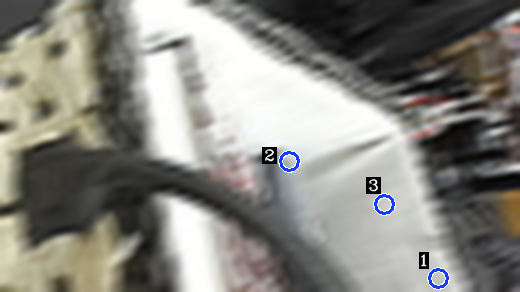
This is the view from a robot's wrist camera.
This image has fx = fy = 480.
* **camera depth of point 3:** 45.6 cm
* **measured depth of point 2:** 42.0 cm
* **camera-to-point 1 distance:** 43.0 cm
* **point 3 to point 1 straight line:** 7.9 cm
